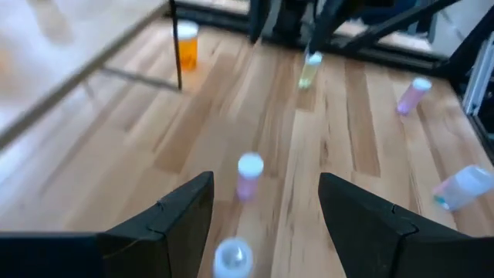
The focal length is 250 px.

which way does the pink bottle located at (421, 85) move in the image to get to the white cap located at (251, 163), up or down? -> down
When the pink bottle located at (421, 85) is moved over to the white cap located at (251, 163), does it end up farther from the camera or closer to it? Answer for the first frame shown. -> closer
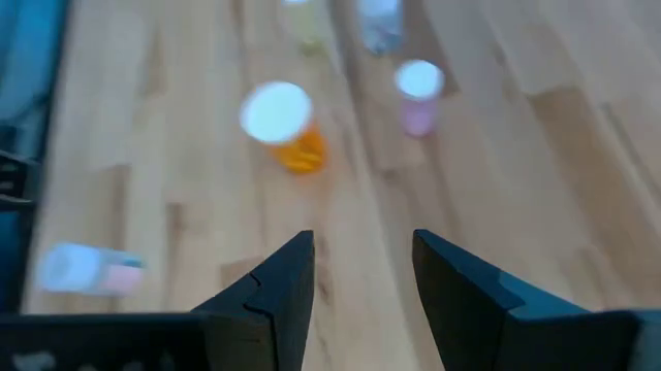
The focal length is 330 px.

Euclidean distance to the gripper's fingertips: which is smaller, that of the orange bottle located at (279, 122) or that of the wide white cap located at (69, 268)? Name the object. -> orange bottle
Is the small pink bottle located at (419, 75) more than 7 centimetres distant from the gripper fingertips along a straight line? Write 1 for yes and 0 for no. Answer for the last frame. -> 1
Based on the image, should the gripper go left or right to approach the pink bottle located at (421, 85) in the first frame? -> right
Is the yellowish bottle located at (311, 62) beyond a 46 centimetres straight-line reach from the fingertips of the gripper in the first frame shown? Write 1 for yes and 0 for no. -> 0
